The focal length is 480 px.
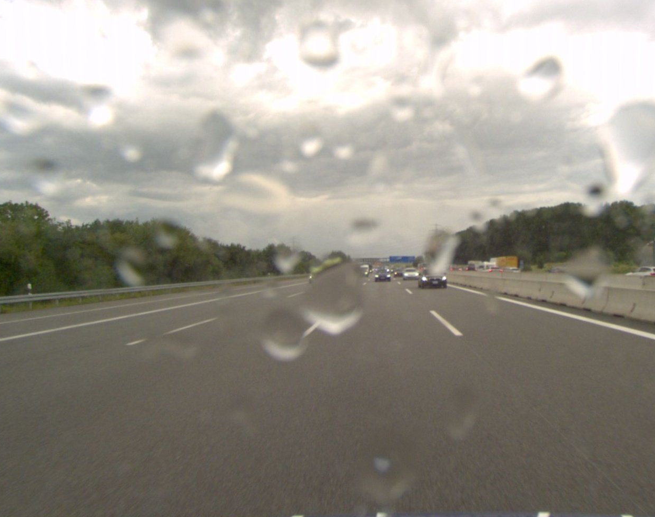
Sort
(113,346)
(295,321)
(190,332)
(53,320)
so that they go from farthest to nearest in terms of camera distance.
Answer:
(53,320)
(295,321)
(190,332)
(113,346)

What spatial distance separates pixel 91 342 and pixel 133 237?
4735 centimetres

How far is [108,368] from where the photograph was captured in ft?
29.6

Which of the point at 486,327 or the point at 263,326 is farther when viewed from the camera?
the point at 263,326

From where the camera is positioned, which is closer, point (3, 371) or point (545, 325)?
point (3, 371)

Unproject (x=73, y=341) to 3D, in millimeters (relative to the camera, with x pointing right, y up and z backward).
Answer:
(-6420, -2156, -13186)

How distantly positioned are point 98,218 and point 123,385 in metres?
60.2

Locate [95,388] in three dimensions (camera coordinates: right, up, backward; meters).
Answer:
(-3.36, -1.94, -7.50)

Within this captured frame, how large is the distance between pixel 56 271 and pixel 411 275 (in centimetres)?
3740

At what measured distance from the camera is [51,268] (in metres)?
41.2

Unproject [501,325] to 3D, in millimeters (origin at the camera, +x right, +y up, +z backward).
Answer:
(4694, -1791, -12239)

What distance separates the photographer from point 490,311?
15989 mm

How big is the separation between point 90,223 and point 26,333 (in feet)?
164

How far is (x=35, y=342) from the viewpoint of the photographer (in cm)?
1325

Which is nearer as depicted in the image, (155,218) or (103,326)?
(103,326)

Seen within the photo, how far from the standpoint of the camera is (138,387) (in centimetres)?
747

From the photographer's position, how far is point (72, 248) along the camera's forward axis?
44.8m

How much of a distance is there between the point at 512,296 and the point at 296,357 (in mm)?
16771

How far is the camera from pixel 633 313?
11.5m

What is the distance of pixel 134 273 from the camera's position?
178 feet

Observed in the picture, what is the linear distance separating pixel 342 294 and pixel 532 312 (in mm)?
15412

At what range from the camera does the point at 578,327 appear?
11.2 meters

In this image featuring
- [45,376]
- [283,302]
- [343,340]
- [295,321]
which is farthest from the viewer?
[283,302]
